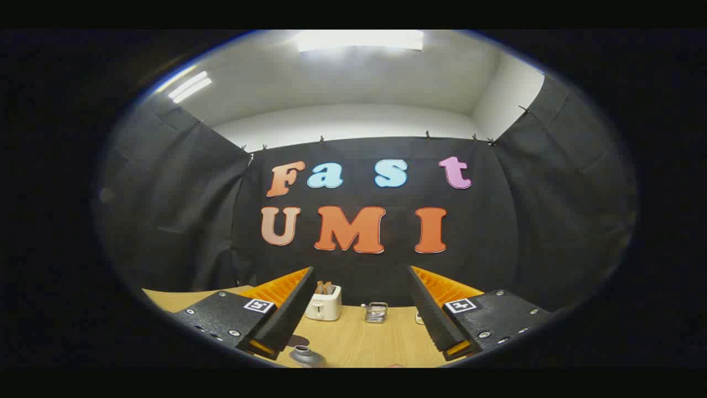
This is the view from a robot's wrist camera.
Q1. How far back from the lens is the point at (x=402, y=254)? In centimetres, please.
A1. 89.5 cm

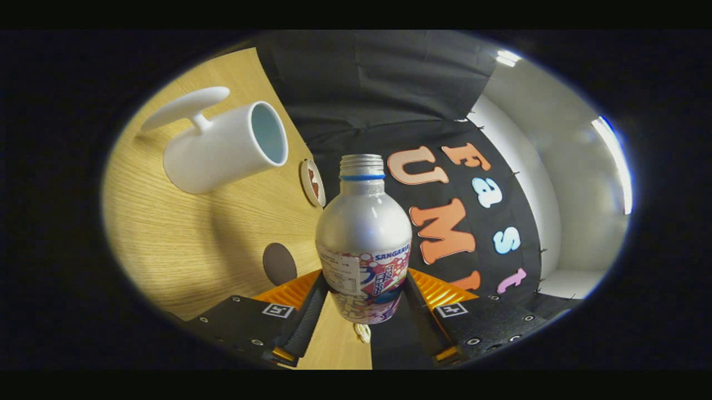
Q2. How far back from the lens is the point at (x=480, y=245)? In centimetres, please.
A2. 72.6 cm

